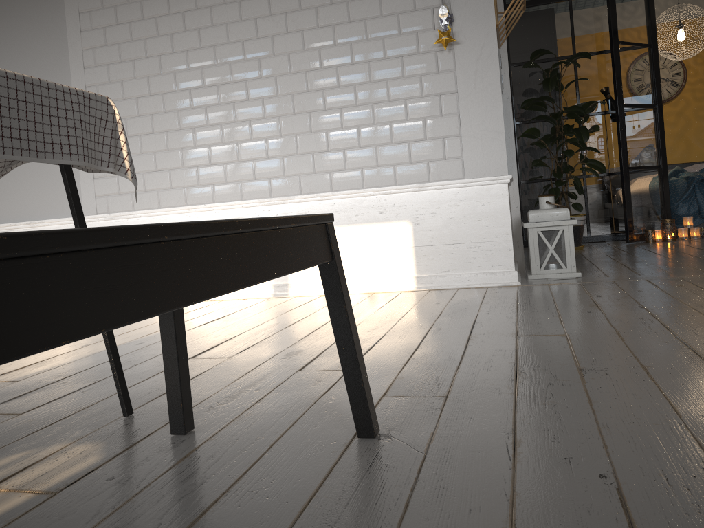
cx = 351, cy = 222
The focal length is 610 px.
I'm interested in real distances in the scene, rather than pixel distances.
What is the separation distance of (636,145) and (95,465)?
532 cm

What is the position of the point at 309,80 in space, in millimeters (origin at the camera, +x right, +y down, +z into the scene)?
(-251, -832, 3555)

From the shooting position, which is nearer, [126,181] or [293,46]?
[293,46]

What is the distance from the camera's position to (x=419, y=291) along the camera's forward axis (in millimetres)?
3382

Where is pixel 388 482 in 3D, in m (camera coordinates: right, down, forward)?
(0.06, 0.43, 1.01)

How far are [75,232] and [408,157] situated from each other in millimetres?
2990

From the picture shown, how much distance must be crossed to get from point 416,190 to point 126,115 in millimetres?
1927

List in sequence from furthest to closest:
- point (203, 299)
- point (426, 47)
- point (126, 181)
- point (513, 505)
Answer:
point (126, 181) → point (426, 47) → point (513, 505) → point (203, 299)

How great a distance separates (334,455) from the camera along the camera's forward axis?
45.2 inches

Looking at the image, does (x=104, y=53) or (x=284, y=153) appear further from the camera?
(x=104, y=53)

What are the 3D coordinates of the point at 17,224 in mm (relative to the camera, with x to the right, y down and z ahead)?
(-2279, 14, 4145)

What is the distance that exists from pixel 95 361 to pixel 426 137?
2.05m

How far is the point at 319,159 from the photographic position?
3.56 m

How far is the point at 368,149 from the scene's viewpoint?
11.4ft

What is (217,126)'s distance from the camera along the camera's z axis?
3.72 metres

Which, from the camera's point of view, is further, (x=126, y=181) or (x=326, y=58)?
(x=126, y=181)

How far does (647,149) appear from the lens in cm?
549

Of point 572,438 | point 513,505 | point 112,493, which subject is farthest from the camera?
point 572,438

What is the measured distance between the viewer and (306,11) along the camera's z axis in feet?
11.6

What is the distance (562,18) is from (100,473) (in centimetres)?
581

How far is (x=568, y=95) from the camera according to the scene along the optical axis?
583cm

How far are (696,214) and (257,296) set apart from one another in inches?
179

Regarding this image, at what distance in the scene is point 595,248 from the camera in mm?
5177
